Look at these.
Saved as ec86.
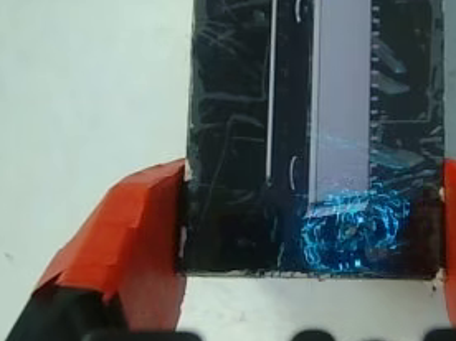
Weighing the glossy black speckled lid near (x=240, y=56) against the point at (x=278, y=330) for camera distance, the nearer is the glossy black speckled lid near (x=240, y=56).
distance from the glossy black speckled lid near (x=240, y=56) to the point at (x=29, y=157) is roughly 11 centimetres
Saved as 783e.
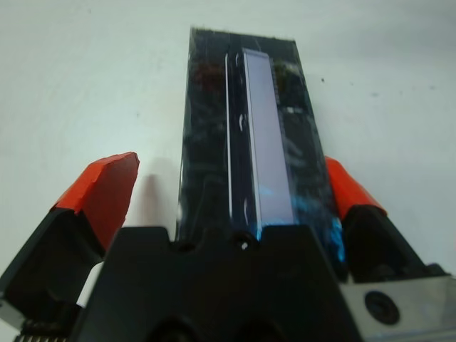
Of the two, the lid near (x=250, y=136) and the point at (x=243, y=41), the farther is the point at (x=243, y=41).
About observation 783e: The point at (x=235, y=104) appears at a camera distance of 11 centimetres.
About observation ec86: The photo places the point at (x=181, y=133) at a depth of 17 centimetres.
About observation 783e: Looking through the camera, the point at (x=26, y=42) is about 20 centimetres away.
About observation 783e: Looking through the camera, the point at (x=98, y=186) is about 9 centimetres away.
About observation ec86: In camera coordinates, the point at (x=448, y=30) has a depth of 13 centimetres.
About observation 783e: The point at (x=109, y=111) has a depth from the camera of 16 centimetres.
